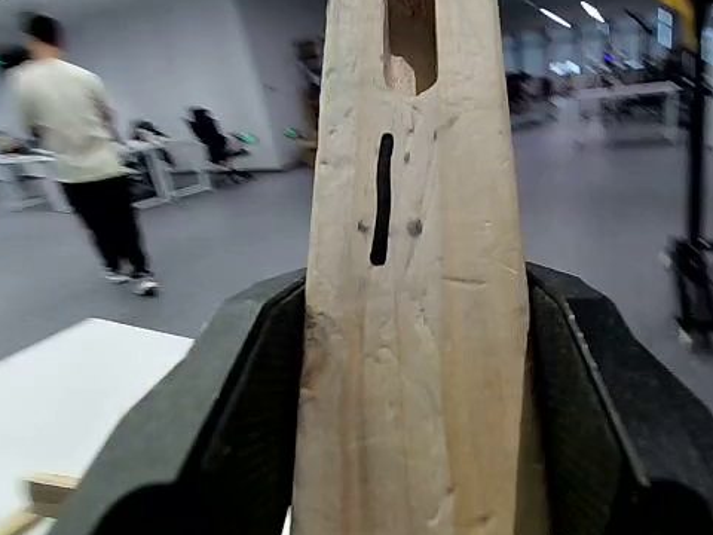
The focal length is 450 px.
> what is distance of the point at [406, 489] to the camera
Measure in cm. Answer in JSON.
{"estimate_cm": 7.1}
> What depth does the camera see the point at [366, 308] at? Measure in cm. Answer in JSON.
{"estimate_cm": 8.1}
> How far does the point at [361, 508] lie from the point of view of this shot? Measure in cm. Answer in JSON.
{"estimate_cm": 7.2}
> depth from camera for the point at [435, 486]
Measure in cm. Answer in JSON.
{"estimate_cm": 7.0}
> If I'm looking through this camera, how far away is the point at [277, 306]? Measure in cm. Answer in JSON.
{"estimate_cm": 7.6}
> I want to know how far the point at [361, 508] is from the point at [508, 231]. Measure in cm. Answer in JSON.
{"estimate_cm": 5.2}
